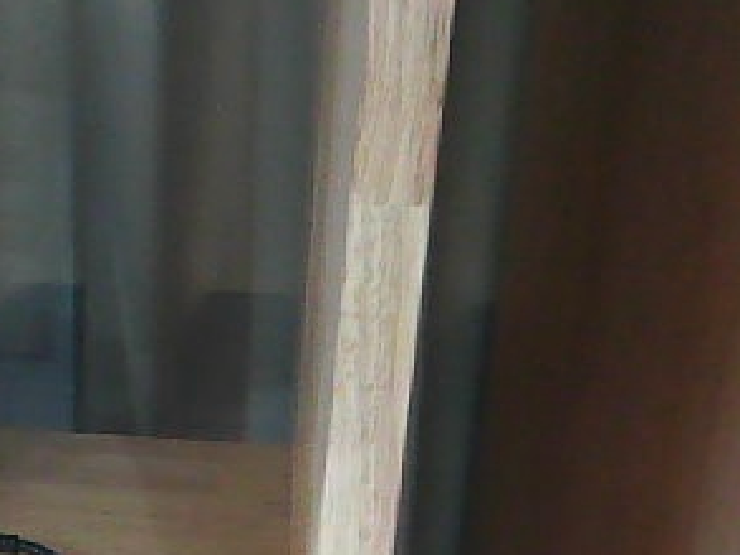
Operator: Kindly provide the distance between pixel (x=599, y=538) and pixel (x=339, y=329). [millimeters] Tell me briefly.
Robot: Around 355 millimeters, point to point.
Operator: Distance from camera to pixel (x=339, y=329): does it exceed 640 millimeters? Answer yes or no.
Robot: No.
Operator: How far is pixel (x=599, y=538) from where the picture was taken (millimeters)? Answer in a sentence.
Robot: The camera is 601 millimeters from pixel (x=599, y=538).
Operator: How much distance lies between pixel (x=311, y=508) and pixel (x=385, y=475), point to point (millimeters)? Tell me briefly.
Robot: Close to 46 millimeters.
